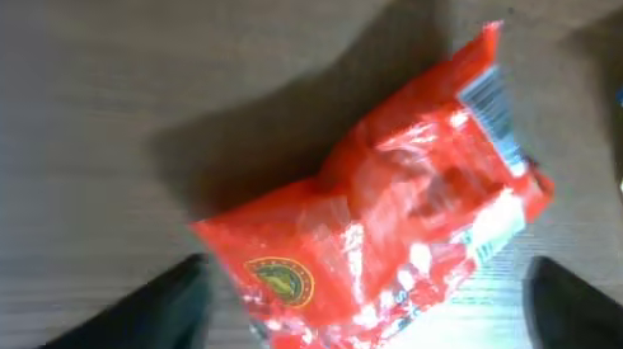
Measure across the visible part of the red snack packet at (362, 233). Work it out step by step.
True size ≈ 13.4 cm
Edge pixels: (249, 311), (511, 132)
Apparent size = √((511 - 249)² + (311 - 132)²) = 317 px
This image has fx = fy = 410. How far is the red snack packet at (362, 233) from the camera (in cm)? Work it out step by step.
Depth = focal length × true size / apparent size = 410 × 13.4 / 317 = 17.3 cm
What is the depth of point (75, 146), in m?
0.15
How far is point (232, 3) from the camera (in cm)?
15.7
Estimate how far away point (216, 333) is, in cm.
19.6
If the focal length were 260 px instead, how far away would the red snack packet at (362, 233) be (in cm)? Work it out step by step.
Depth = focal length × true size / apparent size = 260 × 13.4 / 317 = 11.0 cm
